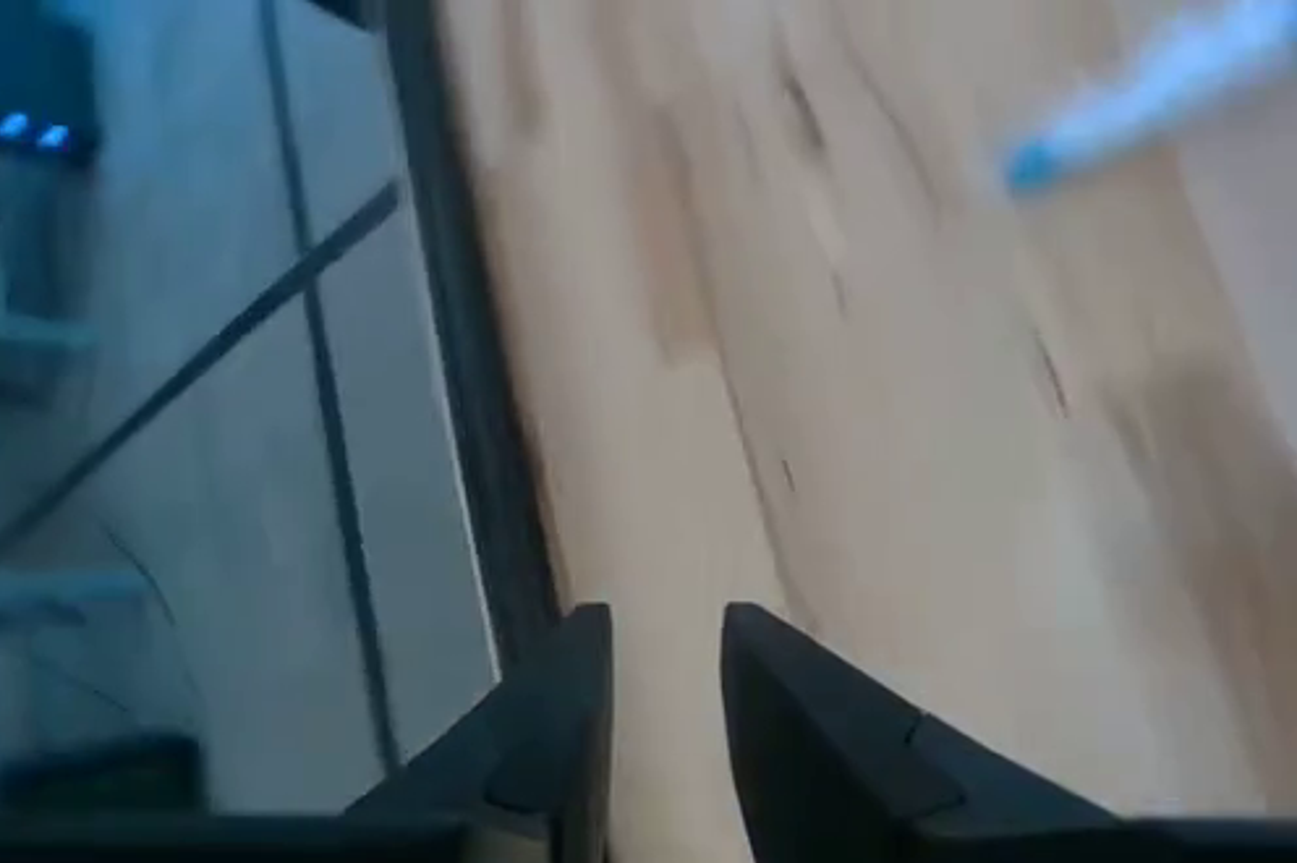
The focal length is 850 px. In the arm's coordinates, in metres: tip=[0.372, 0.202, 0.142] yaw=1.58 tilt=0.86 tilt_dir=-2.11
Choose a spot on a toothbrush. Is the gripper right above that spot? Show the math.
Toothbrush: pixel (1219, 50)
Going straight down, the gripper lands at: (1056, 575)
Gap right in the picture ≈ 0.039 m
Gap up in the picture ≈ 0.120 m
Picture right, in the arm's axes = (cos(yaw), sin(yaw)) = (cos(1.58), sin(1.58)) = (-0.009, 1.000)
Picture up, in the arm's axes = (-sin(yaw), cos(yaw)) = (-1.000, -0.009)
Move = gap right · picture right + gap up · picture up = 0.039 · (-0.009, 1.000) + 0.120 · (-1.000, -0.009) = (-0.120, 0.038) m
Target = tip + move = (0.372, 0.202) + (-0.120, 0.038) = (0.252, 0.240) m
Length of the move = √((-0.120)² + 0.038²) = 0.126 m
Lined up (within 0.02 m)? 0.126 ≥ 0.02, so no
